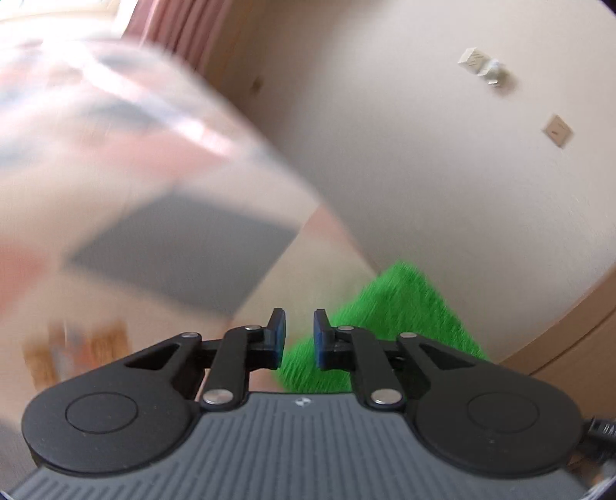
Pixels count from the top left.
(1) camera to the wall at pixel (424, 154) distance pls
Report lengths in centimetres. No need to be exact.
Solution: Estimated at 100 cm.
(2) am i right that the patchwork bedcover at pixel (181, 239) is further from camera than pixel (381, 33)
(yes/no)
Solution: No.
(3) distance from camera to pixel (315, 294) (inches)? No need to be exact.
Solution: Approximately 11 in.
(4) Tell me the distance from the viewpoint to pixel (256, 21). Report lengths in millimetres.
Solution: Looks like 1254 mm.
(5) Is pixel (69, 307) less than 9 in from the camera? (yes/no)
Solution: Yes.
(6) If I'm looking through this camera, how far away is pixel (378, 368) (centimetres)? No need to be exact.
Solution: Depth: 7 cm.
